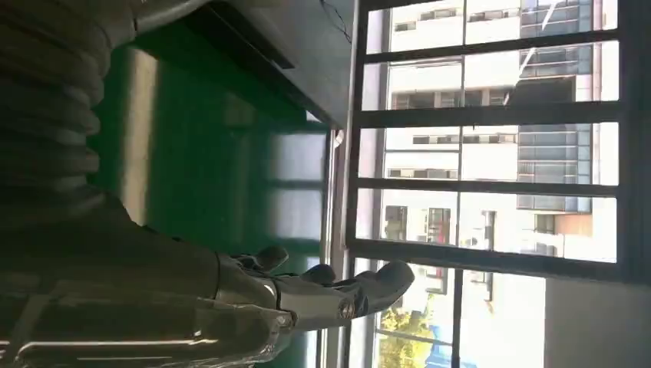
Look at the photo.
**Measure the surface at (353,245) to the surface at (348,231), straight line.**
about 0.14 m

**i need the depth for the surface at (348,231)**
about 2.91 m

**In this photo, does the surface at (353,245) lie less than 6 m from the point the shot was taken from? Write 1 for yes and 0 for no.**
1

